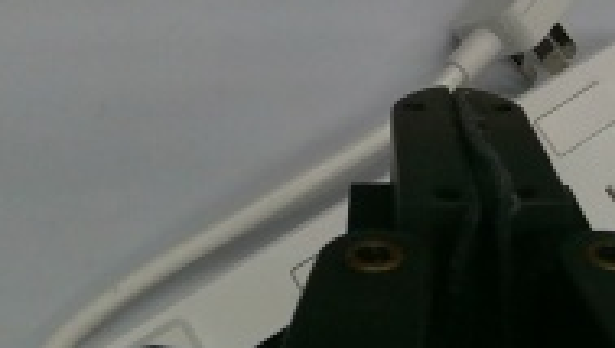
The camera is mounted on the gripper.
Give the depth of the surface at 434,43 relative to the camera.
244 mm
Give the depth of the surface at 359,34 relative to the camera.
243 mm
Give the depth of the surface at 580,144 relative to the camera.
211 mm
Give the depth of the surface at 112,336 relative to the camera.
206 mm
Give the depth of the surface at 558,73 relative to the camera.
220 mm
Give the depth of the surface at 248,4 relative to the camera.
242 mm
